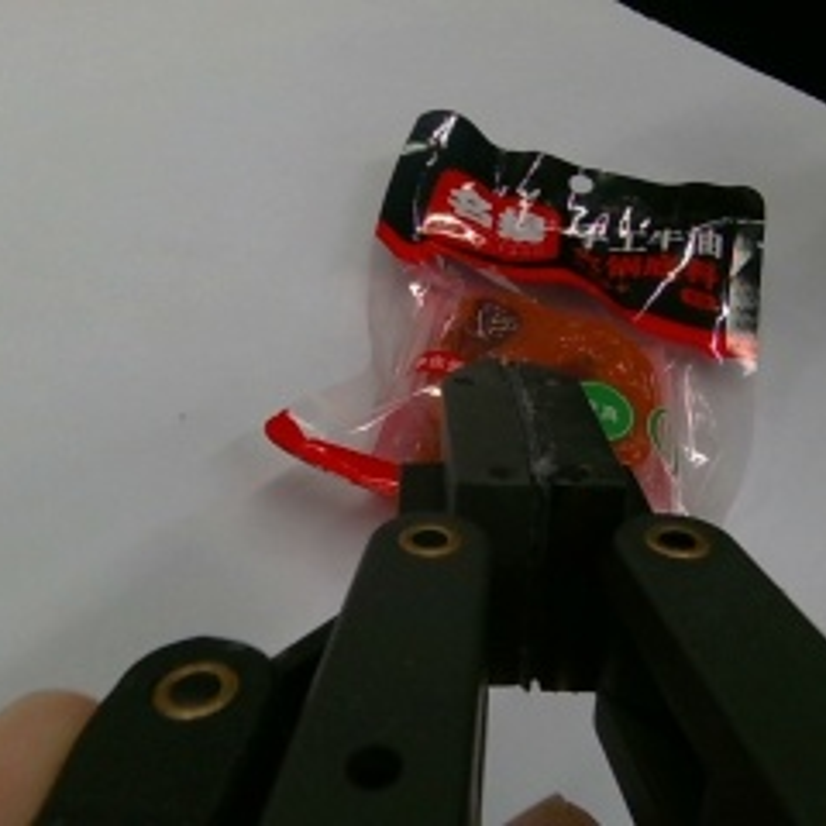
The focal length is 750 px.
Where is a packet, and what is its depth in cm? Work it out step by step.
Pixel: (579, 270)
Edge pixels: (371, 291), (745, 387)
Span in the image = sqrt((745 - 371)**2 + (387 - 291)**2) = 386 px
Real span ~ 11.2 cm
Depth = focal length * real span / span in the image = 750 * 11.2 / 386 = 21.8 cm
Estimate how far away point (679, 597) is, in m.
0.06
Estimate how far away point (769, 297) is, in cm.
25.2
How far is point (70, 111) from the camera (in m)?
0.26
